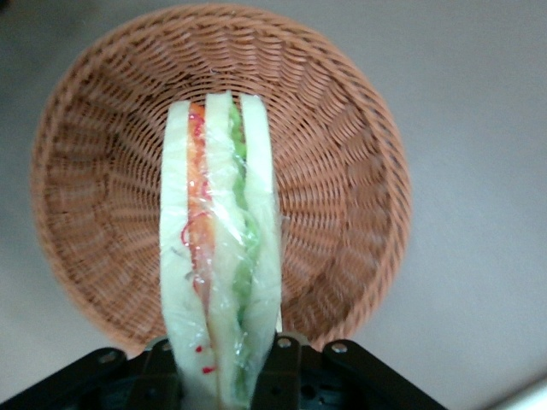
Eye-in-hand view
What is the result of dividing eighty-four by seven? Eighty-four divided by seven equals twelve.
What distance separates the basket located at [342, 162] from the camera (metres)? Return JSON. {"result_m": 0.282}
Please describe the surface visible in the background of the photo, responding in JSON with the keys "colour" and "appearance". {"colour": "light grey", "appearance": "plain and smooth"}
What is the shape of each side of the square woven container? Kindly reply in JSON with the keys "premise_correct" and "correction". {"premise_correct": false, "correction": "The woven container is round, not square."}
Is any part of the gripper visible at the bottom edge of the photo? Yes, it is visible.
Depth of the sandwich located at [220, 247] from the viewer (metres)? Return JSON. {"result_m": 0.105}
Camera distance of point [319, 114] (metres)? Return JSON. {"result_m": 0.270}
How far is point [19, 84] from where the picture was taken (metres)? Return JSON. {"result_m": 0.296}
